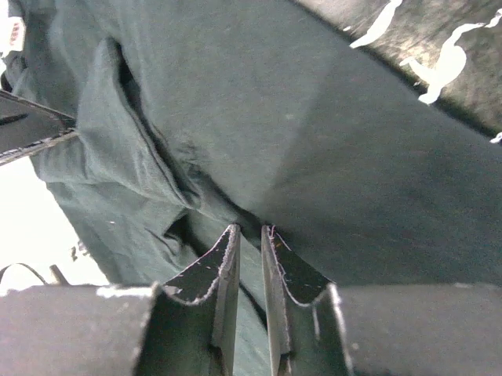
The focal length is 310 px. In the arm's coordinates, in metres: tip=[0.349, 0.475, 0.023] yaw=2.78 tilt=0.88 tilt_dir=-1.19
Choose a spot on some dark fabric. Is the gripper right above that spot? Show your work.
Dark fabric: pixel (225, 113)
Where the gripper would land: (250, 231)
Gap right in the image: about -0.005 m
Gap up in the image: about 0.056 m
Image right, in the arm's axes = (cos(yaw), sin(yaw)) = (cos(2.78), sin(2.78)) = (-0.935, 0.354)
Image up, in the arm's axes = (-sin(yaw), cos(yaw)) = (-0.354, -0.935)
Move = gap right * image right + gap up * image up = -0.005 * (-0.935, 0.354) + 0.056 * (-0.354, -0.935) = (-0.015, -0.054) m
Goal = tip + move = (0.349, 0.475) + (-0.015, -0.054) = (0.334, 0.421) m
Distance to move = sqrt((-0.015)^2 + (-0.054)^2) = 0.056 m
Lined up (within 0.02 m)? 0.056 >= 0.02, so no
